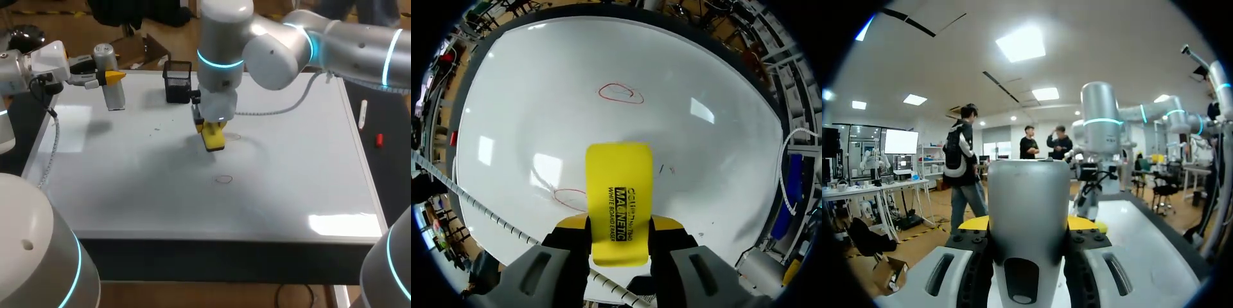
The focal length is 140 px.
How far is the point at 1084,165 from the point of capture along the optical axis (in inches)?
11.67

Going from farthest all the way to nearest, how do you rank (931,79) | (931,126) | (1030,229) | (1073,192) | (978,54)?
1. (931,126)
2. (1073,192)
3. (931,79)
4. (978,54)
5. (1030,229)

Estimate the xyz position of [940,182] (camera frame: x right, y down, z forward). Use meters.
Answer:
(-2.889, 0.761, 3.587)

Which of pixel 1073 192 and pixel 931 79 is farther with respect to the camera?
pixel 1073 192

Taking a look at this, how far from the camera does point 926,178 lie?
11.555 feet

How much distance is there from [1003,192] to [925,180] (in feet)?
6.653

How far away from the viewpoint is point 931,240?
1149 millimetres

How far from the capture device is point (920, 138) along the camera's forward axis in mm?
3445

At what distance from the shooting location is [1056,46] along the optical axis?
1.516 m

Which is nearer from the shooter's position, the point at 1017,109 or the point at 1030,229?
the point at 1030,229

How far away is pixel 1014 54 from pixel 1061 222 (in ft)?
7.250

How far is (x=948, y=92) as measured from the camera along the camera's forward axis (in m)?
2.512

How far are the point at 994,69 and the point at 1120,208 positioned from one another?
2674 millimetres

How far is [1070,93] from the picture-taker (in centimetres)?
314.1

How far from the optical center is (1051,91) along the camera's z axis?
3.006 meters

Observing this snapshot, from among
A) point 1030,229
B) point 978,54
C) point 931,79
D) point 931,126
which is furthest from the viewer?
point 931,126

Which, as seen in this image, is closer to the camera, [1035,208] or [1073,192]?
[1035,208]

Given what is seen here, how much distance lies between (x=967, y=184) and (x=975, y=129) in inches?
197.16

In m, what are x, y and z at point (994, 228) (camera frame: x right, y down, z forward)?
(-0.022, 0.042, 0.073)

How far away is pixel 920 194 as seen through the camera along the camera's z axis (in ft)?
9.557

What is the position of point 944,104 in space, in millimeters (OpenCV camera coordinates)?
(-2442, -1540, 3060)

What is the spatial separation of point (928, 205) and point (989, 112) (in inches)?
133.66

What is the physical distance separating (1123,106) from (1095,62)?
95.27 inches
